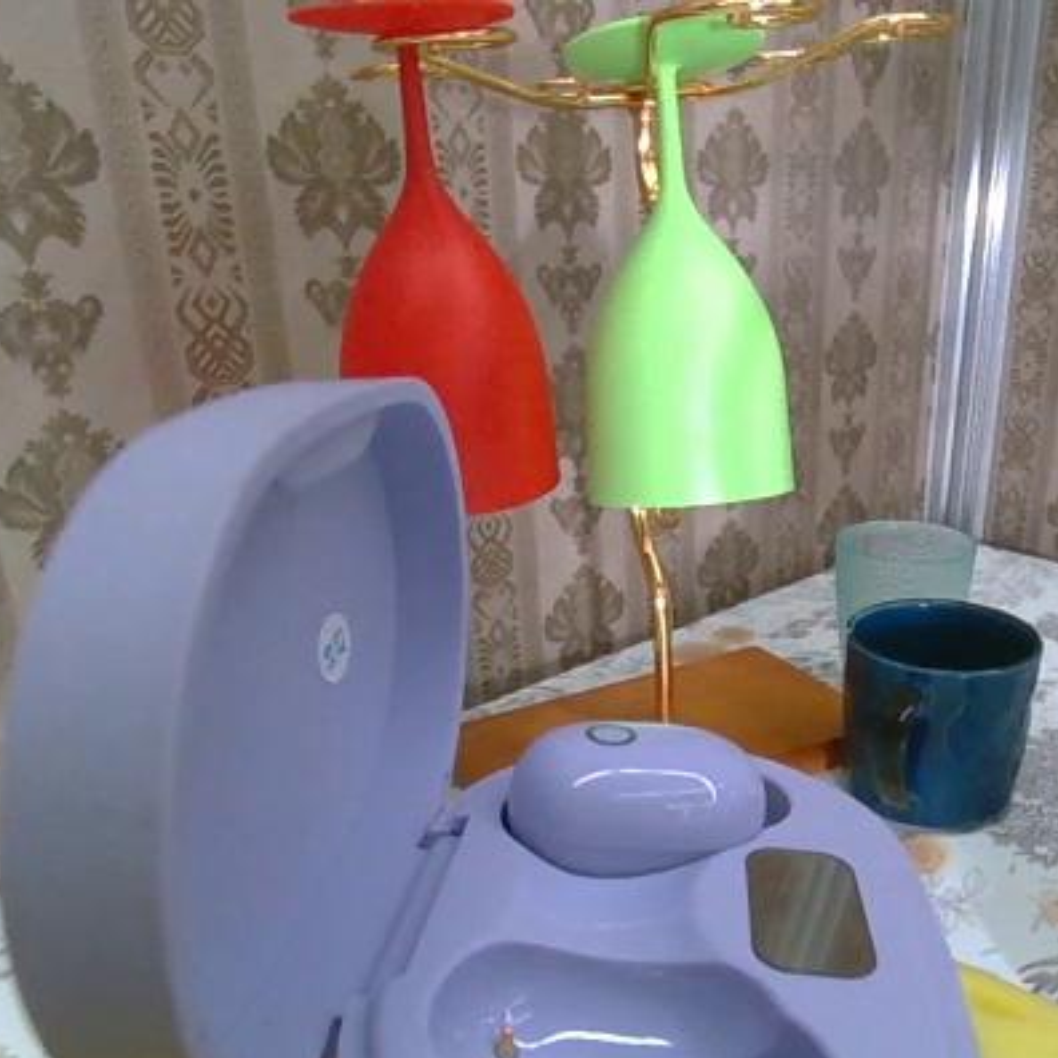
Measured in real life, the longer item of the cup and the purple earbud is the cup.
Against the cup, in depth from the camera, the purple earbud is closer.
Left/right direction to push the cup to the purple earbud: left.
